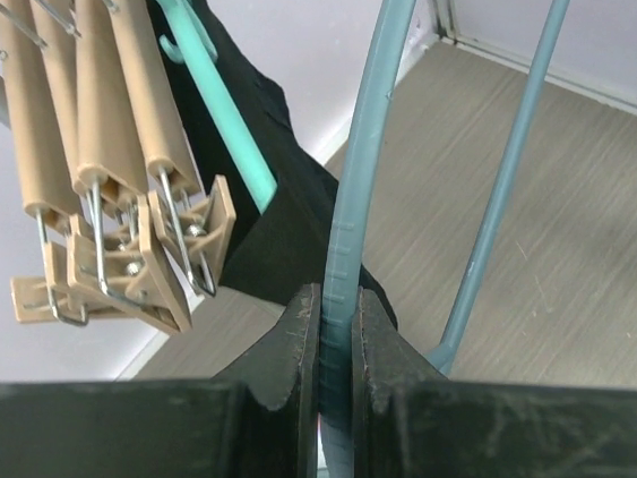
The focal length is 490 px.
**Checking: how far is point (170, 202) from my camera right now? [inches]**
7.2 inches

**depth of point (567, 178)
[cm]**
60.6 centimetres

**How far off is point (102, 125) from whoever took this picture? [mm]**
193 millimetres

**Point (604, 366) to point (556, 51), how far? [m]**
0.441 metres

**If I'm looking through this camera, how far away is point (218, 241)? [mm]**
188 millimetres

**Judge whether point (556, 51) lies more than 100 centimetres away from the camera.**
No

